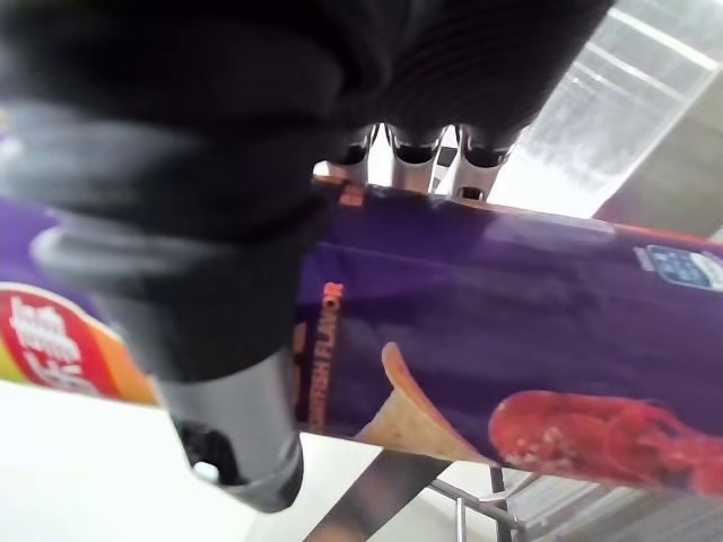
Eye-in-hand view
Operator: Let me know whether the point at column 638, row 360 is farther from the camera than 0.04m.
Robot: yes
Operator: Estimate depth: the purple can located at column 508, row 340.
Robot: 0.080m
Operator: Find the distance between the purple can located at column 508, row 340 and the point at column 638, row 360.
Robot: 0.030m
